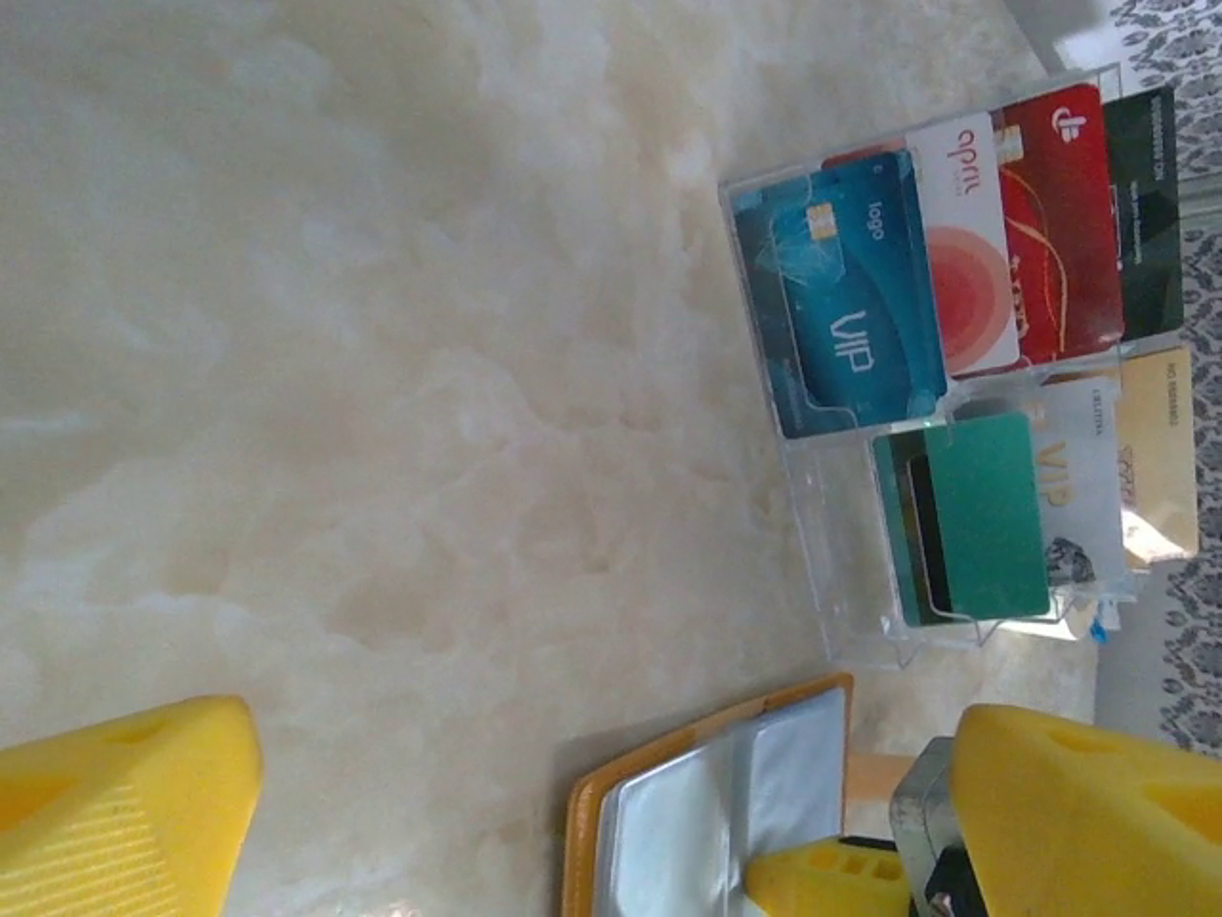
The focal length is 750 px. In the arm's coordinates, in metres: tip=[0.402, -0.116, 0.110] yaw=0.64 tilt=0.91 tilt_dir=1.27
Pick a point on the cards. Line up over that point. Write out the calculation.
Cards: at (850, 318)
Where the gripper would land: (287, 634)
Offset right in the image ≈ 0.177 m
Offset up in the image ≈ 0.090 m
Image right, in the arm's axes = (cos(yaw), sin(yaw)) = (cos(0.64), sin(0.64)) = (0.802, 0.597)
Image up, in the arm's axes = (-sin(yaw), cos(yaw)) = (-0.597, 0.802)
Move = offset right × image right + offset up × image up = 0.177 × (0.802, 0.597) + 0.090 × (-0.597, 0.802) = (0.088, 0.178) m
New position = tip + move = (0.402, -0.116) + (0.088, 0.178) = (0.490, 0.062) m
Distance to move = √(0.088² + 0.178²) = 0.199 m
Lined up to begin with (within 0.02 m)? 0.199 ≥ 0.02, so no
